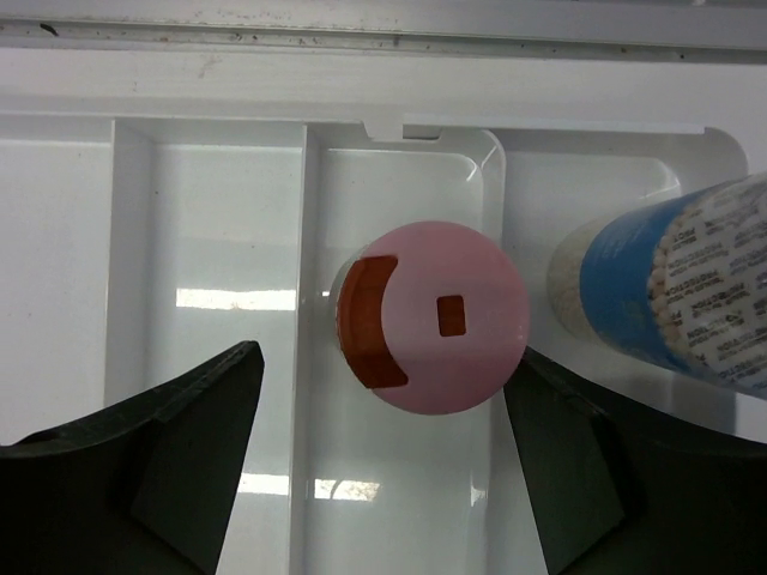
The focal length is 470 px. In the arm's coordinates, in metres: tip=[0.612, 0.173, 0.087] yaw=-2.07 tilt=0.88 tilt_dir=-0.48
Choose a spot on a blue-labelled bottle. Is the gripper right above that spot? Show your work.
Blue-labelled bottle: pixel (671, 300)
Spot straight below the gripper: (379, 351)
Gap right in the image ≈ 0.079 m
Gap up in the image ≈ 0.016 m
Image right, in the arm's axes = (cos(yaw), sin(yaw)) = (cos(-2.07), sin(-2.07)) = (-0.479, -0.878)
Image up, in the arm's axes = (-sin(yaw), cos(yaw)) = (0.878, -0.479)
Move = gap right × image right + gap up × image up = 0.079 × (-0.479, -0.878) + 0.016 × (0.878, -0.479) = (-0.024, -0.077) m
Target = tip + move = (0.612, 0.173) + (-0.024, -0.077) = (0.588, 0.096) m
Distance to move = √((-0.024)² + (-0.077)²) = 0.081 m
Lined up (within 0.02 m)? 0.081 ≥ 0.02, so no
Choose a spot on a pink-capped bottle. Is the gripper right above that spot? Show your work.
Pink-capped bottle: pixel (433, 318)
Spot straight below the gripper: (379, 351)
Gap right in the image ≈ 0.014 m
Gap up in the image ≈ 0.011 m
Image right, in the arm's axes = (cos(yaw), sin(yaw)) = (cos(-2.07), sin(-2.07)) = (-0.479, -0.878)
Image up, in the arm's axes = (-sin(yaw), cos(yaw)) = (0.878, -0.479)
Move = gap right × image right + gap up × image up = 0.014 × (-0.479, -0.878) + 0.011 × (0.878, -0.479) = (0.003, -0.018) m
Target = tip + move = (0.612, 0.173) + (0.003, -0.018) = (0.615, 0.155) m
Distance to move = √(0.003² + (-0.018)²) = 0.018 m
Lined up (within 0.02 m)? 0.018 < 0.02, so yes
